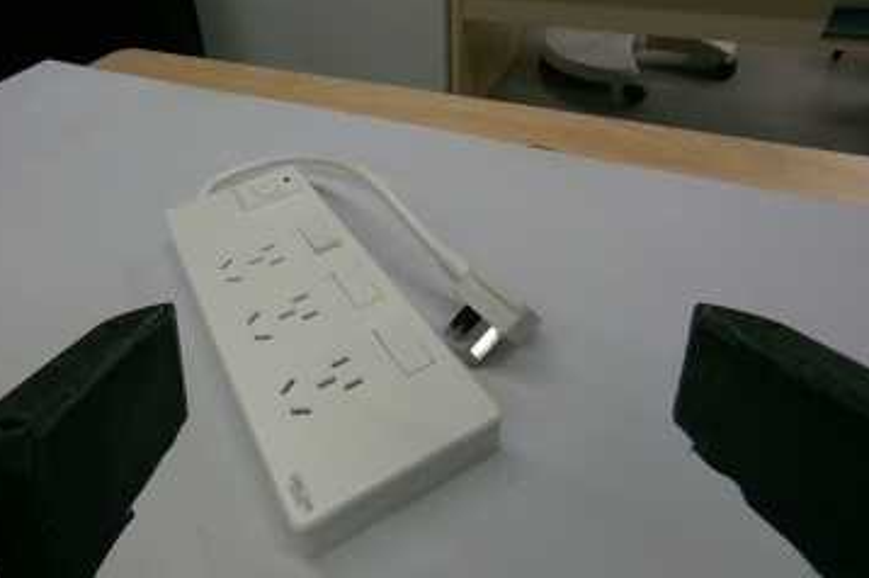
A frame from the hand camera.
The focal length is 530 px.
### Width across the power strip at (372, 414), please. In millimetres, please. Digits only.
83

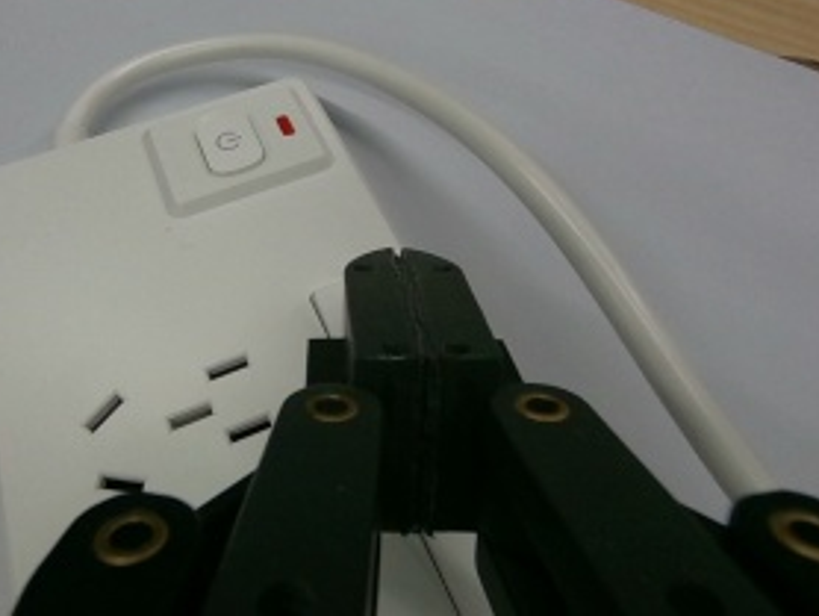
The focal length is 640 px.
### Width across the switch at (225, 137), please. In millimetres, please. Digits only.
13

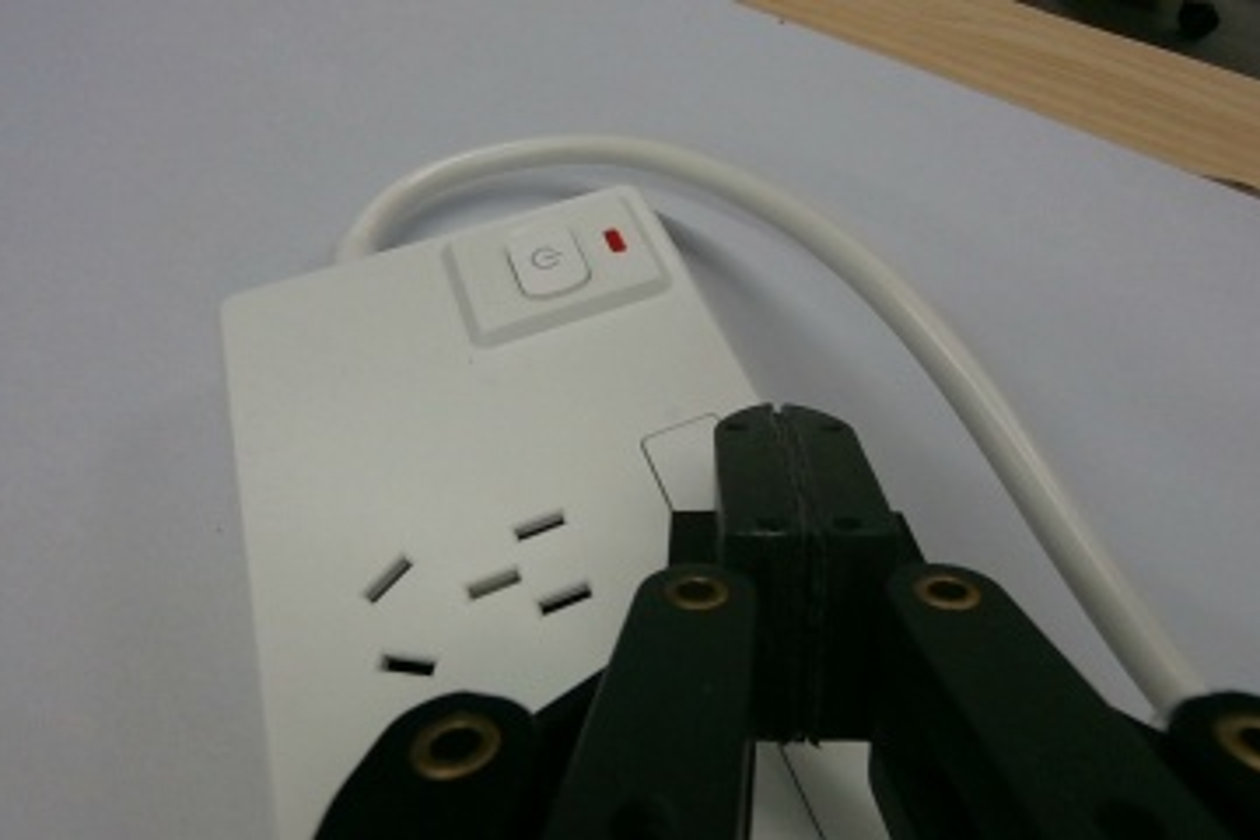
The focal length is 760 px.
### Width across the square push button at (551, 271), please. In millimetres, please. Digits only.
13

